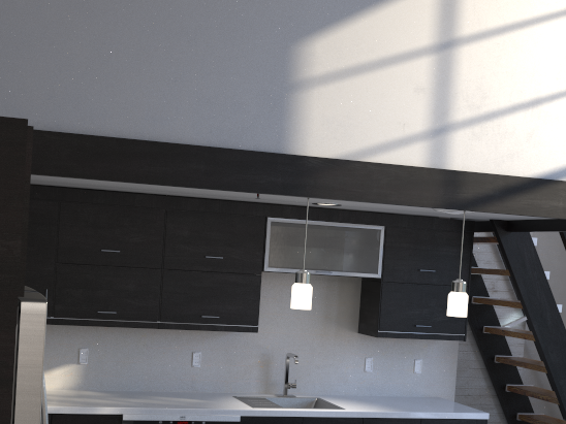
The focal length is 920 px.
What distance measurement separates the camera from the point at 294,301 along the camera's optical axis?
444 centimetres

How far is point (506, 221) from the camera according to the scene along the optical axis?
22.4ft

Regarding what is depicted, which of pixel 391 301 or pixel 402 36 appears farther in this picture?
pixel 391 301

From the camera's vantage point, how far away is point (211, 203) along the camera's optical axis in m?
6.29

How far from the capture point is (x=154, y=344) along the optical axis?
6.46 m

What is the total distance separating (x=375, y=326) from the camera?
266 inches

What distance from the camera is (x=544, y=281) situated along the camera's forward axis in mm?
6937

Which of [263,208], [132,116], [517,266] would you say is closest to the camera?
[132,116]

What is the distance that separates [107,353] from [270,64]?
2866 millimetres

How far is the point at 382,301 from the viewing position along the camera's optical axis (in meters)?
6.73

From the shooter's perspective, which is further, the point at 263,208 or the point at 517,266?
the point at 517,266

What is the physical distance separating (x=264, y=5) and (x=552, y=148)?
5.50 ft

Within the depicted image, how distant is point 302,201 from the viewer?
6076mm

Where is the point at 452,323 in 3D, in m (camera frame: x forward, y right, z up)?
(6.92, 1.27, -0.84)

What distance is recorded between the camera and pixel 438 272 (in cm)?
689

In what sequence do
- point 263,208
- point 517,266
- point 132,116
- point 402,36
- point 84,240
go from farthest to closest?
point 517,266
point 263,208
point 84,240
point 402,36
point 132,116

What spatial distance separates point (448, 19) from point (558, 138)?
2.80 ft

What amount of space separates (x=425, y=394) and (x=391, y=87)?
339 cm

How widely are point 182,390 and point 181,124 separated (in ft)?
9.50

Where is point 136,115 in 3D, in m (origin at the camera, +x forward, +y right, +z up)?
(4.12, -0.66, 0.43)

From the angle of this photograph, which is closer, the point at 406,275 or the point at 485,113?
the point at 485,113

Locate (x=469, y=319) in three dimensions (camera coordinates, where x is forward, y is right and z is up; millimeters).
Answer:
(7729, 1548, -899)

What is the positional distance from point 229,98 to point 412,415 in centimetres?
311
